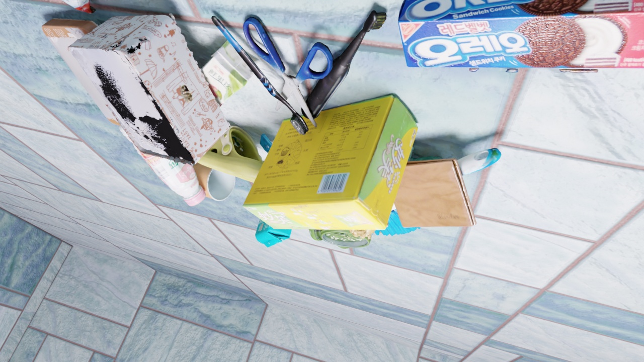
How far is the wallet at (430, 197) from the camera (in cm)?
62.7
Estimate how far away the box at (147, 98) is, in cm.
62.9
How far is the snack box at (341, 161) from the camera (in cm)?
61.7
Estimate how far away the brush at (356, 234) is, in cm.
73.8
